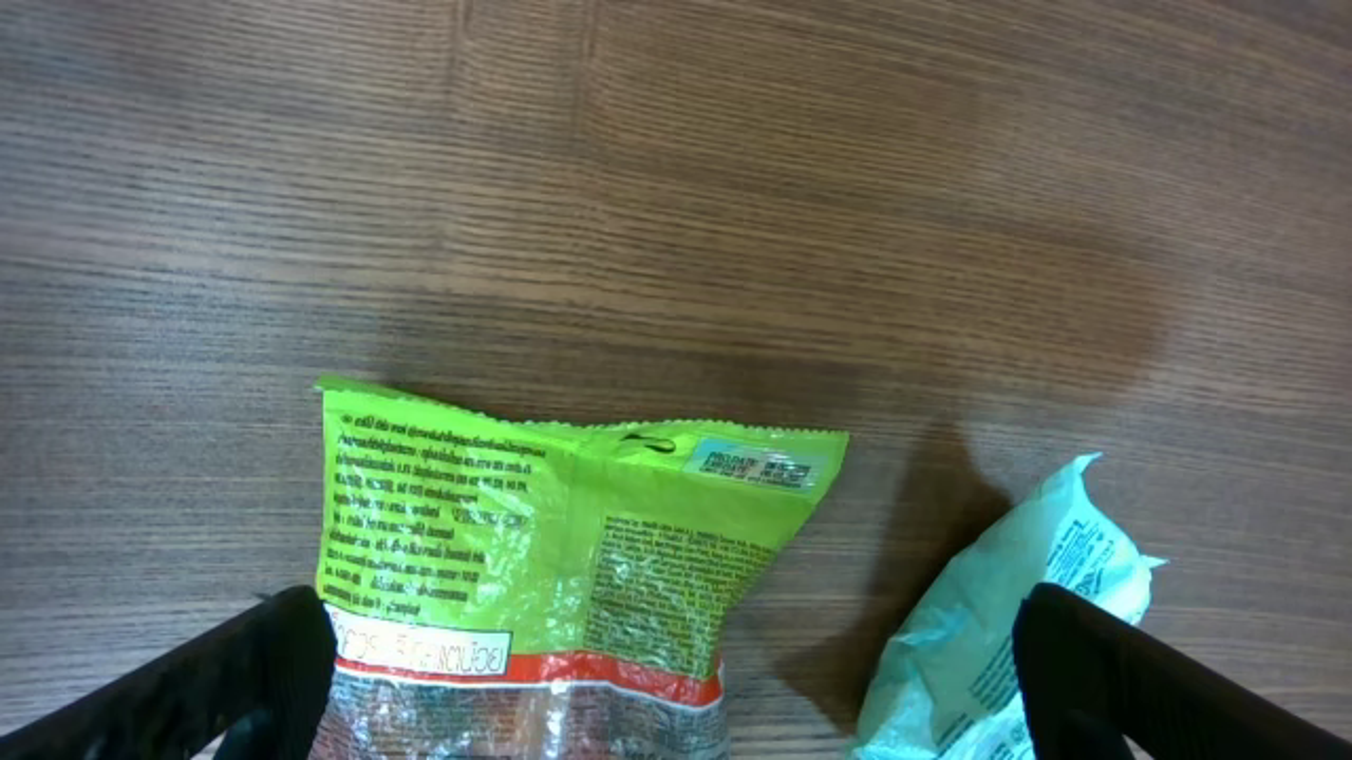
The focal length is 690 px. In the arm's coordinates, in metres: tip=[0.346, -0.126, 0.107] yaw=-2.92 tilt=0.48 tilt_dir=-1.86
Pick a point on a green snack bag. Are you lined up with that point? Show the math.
Green snack bag: at (546, 549)
Where the gripper would land: (590, 494)
Gap right in the image: about -0.011 m
Gap up in the image: about -0.014 m
Image right, in the arm's axes = (cos(yaw), sin(yaw)) = (cos(-2.92), sin(-2.92)) = (-0.976, -0.220)
Image up, in the arm's axes = (-sin(yaw), cos(yaw)) = (0.220, -0.976)
Move = gap right * image right + gap up * image up = -0.011 * (-0.976, -0.220) + (-0.014) * (0.220, -0.976) = (0.008, 0.016) m
New position = tip + move = (0.346, -0.126) + (0.008, 0.016) = (0.354, -0.110) m
Length of the move = sqrt(0.008^2 + 0.016^2) = 0.018 m
Lined up (within 0.02 m)? 0.018 < 0.02, so yes
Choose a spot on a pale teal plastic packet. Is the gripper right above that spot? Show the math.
Pale teal plastic packet: at (941, 704)
Where the gripper would land: (590, 494)
Gap right in the image: about 0.111 m
Gap up in the image: about -0.072 m
Image right, in the arm's axes = (cos(yaw), sin(yaw)) = (cos(-2.92), sin(-2.92)) = (-0.976, -0.220)
Image up, in the arm's axes = (-sin(yaw), cos(yaw)) = (0.220, -0.976)
Move = gap right * image right + gap up * image up = 0.111 * (-0.976, -0.220) + (-0.072) * (0.220, -0.976) = (-0.124, 0.046) m
New position = tip + move = (0.346, -0.126) + (-0.124, 0.046) = (0.222, -0.080) m
Length of the move = sqrt((-0.124)^2 + 0.046^2) = 0.132 m
Lined up (within 0.02 m)? 0.132 >= 0.02, so no
